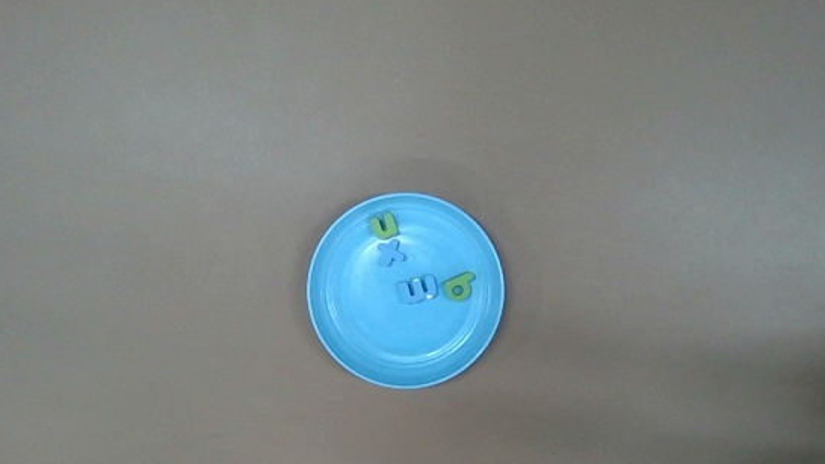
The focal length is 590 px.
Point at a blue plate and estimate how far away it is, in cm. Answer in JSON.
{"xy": [387, 334], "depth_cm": 62.1}
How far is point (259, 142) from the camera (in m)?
0.599
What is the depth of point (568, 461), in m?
0.645
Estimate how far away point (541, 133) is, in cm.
59.1
